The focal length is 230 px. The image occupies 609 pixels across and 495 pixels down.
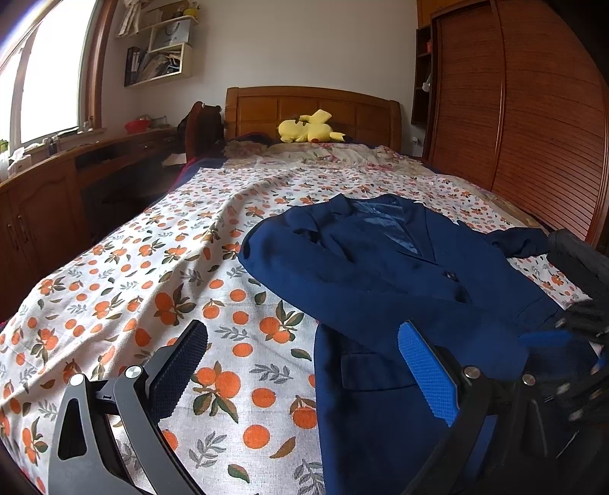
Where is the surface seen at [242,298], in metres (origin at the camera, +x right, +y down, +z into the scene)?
(-0.077, 0.054, 0.288)

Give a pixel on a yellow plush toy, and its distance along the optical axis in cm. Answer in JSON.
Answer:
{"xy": [310, 128], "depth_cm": 153.5}

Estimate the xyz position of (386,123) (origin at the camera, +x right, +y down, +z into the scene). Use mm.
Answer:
(723, -1155, 1719)

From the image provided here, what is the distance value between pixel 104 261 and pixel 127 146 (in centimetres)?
113.8

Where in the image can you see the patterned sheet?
(160, 274)

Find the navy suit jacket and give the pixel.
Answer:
(385,274)

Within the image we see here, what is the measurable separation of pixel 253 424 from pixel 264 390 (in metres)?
0.036

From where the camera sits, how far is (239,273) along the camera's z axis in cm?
32.8

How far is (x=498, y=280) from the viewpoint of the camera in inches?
12.44

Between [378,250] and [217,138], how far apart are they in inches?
61.97

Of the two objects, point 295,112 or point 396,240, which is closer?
point 396,240

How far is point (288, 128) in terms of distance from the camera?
151.2cm

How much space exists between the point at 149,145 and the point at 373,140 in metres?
1.746

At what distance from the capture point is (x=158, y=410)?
54mm

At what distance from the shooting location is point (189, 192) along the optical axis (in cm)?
71.1

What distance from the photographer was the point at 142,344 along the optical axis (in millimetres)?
193

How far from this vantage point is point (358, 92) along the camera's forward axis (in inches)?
64.62

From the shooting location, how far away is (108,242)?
390 millimetres

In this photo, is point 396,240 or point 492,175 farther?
point 492,175

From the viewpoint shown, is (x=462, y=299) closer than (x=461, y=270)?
Yes
